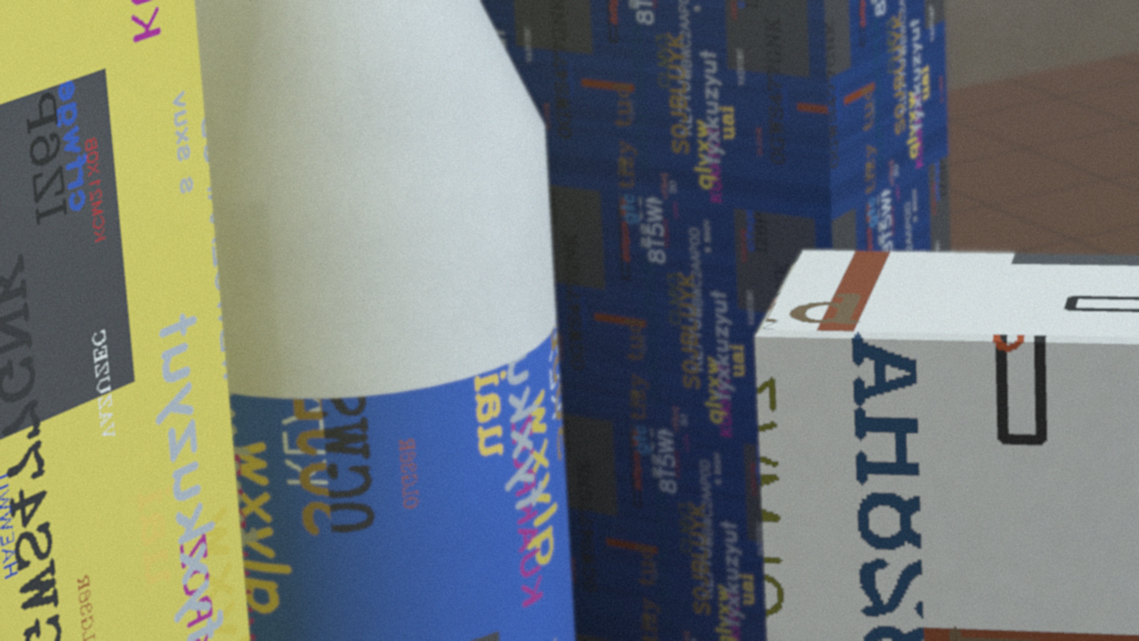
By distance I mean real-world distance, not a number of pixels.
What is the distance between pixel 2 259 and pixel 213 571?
2.76 inches

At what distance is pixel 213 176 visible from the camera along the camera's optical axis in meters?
0.68

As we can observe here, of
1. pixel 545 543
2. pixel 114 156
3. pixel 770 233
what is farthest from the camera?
pixel 770 233

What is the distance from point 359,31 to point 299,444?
0.07 meters

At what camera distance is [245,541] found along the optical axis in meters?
0.70

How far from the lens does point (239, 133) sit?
0.68 meters

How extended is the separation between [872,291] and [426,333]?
0.397 feet

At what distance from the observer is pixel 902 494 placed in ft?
1.89

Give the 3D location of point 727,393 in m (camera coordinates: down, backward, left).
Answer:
(0.015, -0.799, -0.032)

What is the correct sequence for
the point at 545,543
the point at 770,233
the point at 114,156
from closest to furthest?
the point at 114,156 → the point at 545,543 → the point at 770,233

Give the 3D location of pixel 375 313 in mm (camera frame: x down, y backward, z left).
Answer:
(-1, -681, 34)

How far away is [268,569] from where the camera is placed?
2.293ft

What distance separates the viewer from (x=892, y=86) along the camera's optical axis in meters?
0.79

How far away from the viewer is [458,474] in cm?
69.6

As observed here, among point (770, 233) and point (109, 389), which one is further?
point (770, 233)

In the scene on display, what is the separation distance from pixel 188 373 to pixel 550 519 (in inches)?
6.03

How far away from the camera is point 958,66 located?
3444mm

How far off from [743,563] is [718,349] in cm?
4.7

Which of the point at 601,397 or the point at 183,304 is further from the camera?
the point at 601,397

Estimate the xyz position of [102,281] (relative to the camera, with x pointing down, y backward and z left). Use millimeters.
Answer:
(-6, -559, 67)

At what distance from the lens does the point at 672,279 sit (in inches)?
31.44

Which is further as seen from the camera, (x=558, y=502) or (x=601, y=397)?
(x=601, y=397)
